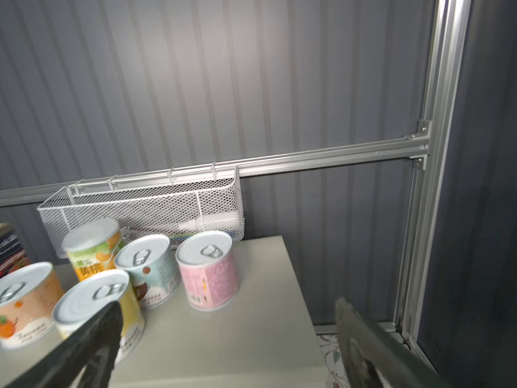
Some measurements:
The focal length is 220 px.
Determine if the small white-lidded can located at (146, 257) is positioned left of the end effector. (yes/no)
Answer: Yes
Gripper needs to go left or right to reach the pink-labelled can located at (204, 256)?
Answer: That's left.
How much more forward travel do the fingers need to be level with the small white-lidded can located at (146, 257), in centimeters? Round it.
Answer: Roughly 16 centimeters.
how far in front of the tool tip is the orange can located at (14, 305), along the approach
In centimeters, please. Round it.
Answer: 11 centimeters forward.
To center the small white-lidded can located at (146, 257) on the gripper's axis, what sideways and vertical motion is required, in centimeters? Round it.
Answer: It's 11 centimeters left and 12 centimeters down.
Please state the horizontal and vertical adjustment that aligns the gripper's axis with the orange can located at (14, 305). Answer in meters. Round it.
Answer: The sideways and vertical offset from the gripper's axis to the orange can located at (14, 305) is 0.25 meters left and 0.14 meters down.
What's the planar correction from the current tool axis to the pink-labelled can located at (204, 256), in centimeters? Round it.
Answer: The gripper should go 3 centimeters left and 10 centimeters down.
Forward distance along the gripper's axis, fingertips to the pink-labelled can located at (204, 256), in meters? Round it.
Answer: About 0.14 meters, forward only.
